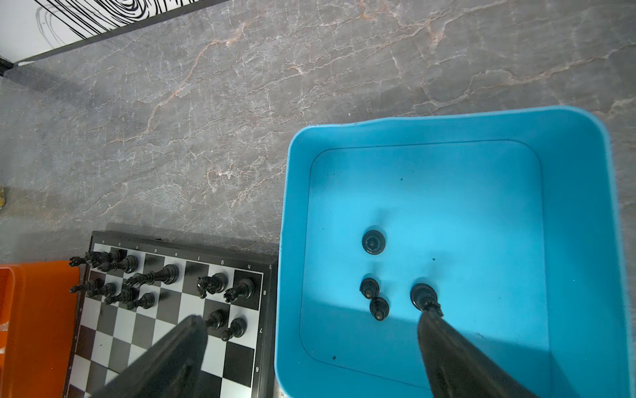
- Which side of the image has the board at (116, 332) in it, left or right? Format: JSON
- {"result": "left"}
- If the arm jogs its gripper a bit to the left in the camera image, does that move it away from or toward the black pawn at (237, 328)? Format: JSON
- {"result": "toward"}
